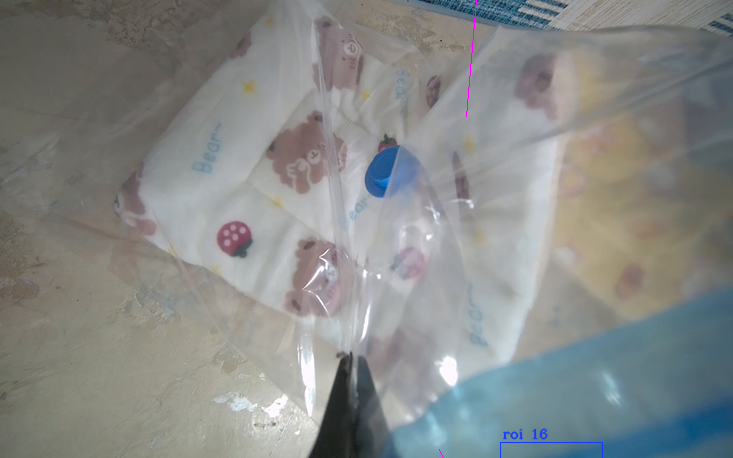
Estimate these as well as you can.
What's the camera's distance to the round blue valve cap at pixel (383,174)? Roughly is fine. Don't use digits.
twenty-six centimetres
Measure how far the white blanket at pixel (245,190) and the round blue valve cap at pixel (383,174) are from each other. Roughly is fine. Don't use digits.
fourteen centimetres
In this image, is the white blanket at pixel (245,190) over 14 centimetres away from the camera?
yep
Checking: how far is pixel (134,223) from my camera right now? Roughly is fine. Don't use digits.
twenty-four centimetres
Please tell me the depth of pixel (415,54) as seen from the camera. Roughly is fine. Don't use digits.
thirty-five centimetres
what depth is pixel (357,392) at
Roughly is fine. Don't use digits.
seven centimetres
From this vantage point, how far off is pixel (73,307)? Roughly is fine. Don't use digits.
twenty-three centimetres
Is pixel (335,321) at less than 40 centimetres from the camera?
yep
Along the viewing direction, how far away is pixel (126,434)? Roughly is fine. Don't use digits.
twenty-three centimetres
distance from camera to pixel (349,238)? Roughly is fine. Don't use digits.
twenty-seven centimetres
